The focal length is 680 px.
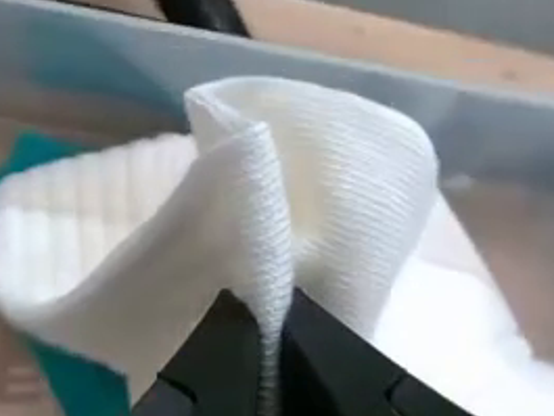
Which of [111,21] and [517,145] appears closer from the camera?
[111,21]

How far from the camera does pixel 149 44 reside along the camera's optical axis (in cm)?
17.8

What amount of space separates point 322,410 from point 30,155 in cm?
15.2

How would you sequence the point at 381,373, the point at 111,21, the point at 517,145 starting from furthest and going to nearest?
the point at 517,145
the point at 111,21
the point at 381,373

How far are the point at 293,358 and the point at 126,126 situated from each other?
5.48 inches

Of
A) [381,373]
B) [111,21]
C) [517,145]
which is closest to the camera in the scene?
[381,373]

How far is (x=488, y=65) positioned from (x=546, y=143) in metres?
0.035

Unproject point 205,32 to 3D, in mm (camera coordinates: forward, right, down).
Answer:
(175, -19, -46)

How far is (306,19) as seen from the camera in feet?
0.727

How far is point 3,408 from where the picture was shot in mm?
192

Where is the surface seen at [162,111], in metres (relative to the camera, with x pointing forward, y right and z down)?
(0.205, -0.035, -0.030)

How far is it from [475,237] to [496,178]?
20mm

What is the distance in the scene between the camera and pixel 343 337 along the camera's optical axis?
8.5cm

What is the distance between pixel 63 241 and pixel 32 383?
0.050 meters

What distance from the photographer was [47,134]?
7.85 inches

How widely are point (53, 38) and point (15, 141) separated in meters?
0.037

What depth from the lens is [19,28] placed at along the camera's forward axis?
0.578 ft

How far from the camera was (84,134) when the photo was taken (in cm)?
20.3

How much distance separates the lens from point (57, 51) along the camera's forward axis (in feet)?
0.604

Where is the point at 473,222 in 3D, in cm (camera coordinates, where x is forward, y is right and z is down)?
(22.5, 6.2, 0.4)

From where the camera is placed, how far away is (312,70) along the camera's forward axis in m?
0.184

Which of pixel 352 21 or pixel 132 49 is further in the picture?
pixel 352 21
